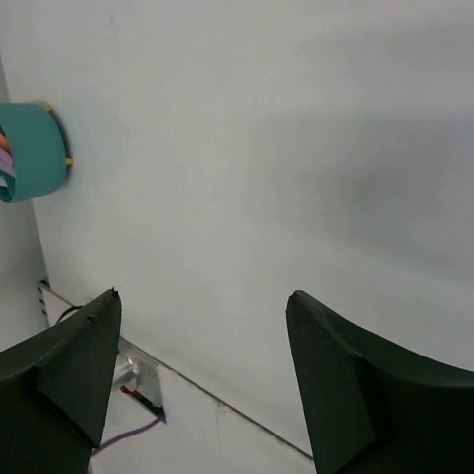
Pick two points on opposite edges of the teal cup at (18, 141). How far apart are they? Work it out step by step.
Actual size ≈ 14.4 cm
Edge pixels: (18, 103), (18, 201)
Size in pixels = 201 - 103 = 98 px
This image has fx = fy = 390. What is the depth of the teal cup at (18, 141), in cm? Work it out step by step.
Distance from the camera = focal length × actual size / size in pixels = 390 × 14.4 / 98 = 57.3 cm
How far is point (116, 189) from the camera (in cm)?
54.9
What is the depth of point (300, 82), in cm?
31.6
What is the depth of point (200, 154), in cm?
41.7
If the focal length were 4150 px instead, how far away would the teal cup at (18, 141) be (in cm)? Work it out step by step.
Distance from the camera = focal length × actual size / size in pixels = 4150 × 14.4 / 98 = 609.8 cm
